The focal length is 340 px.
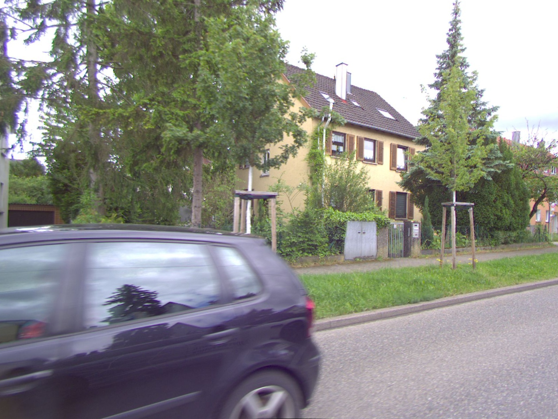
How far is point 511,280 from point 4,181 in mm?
23382

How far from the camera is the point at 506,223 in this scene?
15.5 metres

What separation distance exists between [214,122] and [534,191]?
19671mm

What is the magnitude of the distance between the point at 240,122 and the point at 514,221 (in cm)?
1548

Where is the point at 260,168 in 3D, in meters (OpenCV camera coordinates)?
(-0.32, -0.68, 5.94)

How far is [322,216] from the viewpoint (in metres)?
11.1

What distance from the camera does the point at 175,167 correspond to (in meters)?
9.58

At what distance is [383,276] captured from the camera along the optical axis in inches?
277

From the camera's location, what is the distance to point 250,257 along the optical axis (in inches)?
130

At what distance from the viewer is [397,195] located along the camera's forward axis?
21.5 metres

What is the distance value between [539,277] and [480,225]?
24.0 ft

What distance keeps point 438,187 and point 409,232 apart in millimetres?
4917

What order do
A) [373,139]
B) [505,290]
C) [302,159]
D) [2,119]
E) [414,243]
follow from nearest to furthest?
[505,290], [2,119], [414,243], [302,159], [373,139]

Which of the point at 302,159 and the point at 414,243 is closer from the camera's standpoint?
the point at 414,243

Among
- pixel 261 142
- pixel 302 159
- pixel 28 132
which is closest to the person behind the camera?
pixel 261 142

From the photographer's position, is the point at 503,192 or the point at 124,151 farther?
the point at 503,192

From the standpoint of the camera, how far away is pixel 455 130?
29.1 ft

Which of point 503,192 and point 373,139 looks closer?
point 503,192

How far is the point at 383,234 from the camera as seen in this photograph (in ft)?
37.3

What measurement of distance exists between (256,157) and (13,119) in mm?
8445

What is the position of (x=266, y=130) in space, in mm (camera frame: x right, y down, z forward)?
(-184, -1187, 5356)

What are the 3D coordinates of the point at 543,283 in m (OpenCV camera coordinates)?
(6.18, 1.66, 7.75)

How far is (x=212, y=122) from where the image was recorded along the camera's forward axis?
663cm
